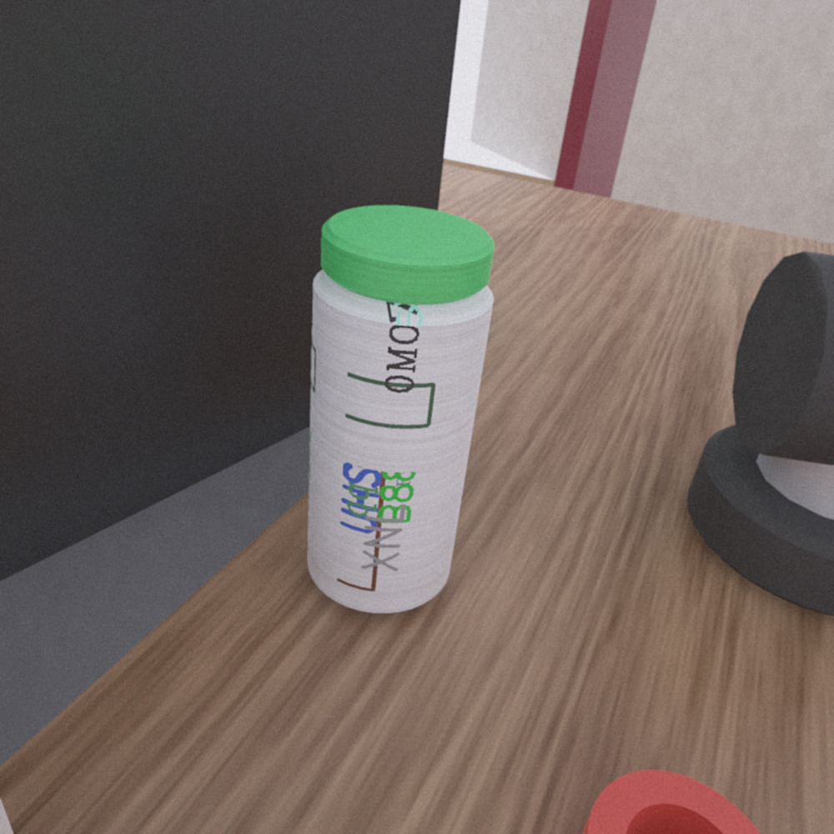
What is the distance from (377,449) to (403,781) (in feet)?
0.35

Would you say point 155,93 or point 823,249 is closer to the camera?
point 155,93

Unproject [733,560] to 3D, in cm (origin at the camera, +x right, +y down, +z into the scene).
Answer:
(14.2, 6.4, 32.2)

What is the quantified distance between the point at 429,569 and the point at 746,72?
3660 mm

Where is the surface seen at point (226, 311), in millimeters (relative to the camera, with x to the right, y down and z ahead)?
(-84, -46, 315)

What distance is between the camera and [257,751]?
230 mm

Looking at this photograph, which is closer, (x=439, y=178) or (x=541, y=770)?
(x=541, y=770)

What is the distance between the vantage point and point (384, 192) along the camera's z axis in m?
0.36

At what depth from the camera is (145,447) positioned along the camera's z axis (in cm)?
31.0

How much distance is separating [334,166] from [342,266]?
137mm

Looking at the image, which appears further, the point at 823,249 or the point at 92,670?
the point at 823,249

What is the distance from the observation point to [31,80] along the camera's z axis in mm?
218

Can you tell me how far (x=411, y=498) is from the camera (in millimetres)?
249

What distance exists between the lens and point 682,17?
137.07 inches

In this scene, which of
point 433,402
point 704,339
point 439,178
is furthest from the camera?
point 704,339

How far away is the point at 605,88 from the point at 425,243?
119.7cm

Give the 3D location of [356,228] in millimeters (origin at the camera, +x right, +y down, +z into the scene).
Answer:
(-19, -58, 223)

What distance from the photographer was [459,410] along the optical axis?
240 millimetres

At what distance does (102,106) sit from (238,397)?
14.1cm

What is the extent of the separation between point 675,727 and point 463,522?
0.12 metres

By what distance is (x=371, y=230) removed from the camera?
0.22m

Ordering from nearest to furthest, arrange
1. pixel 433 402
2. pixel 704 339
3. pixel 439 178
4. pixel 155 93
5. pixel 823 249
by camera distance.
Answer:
pixel 433 402 → pixel 155 93 → pixel 439 178 → pixel 704 339 → pixel 823 249

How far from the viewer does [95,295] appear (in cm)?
26.3
